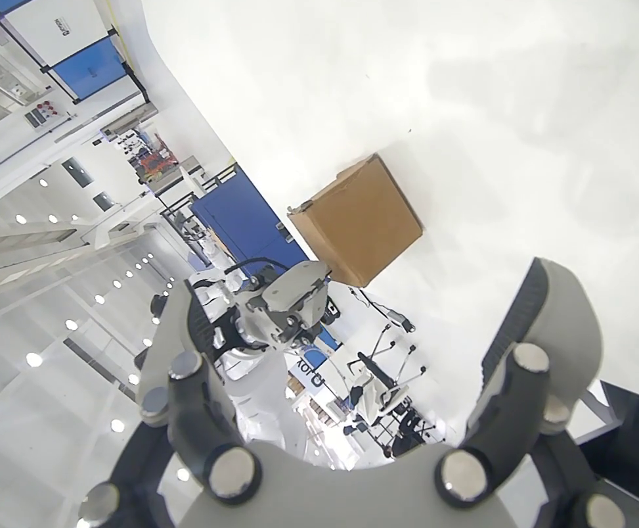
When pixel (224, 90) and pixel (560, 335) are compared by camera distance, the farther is pixel (224, 90).
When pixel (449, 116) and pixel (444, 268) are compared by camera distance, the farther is pixel (444, 268).
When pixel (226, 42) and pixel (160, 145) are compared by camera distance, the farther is pixel (160, 145).
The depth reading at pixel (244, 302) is 0.31 m.
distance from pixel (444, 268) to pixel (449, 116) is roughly 0.16 m
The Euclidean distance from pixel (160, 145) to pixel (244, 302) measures 5.91 m.
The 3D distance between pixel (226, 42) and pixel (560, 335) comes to 0.42 m.
